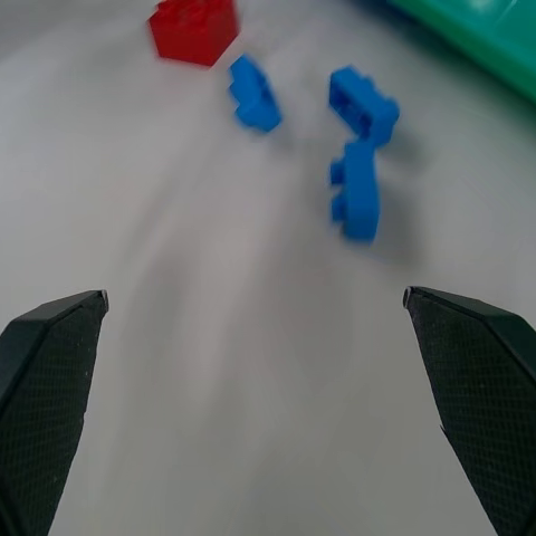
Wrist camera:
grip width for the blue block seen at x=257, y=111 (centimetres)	1.4
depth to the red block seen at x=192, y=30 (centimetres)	20.1
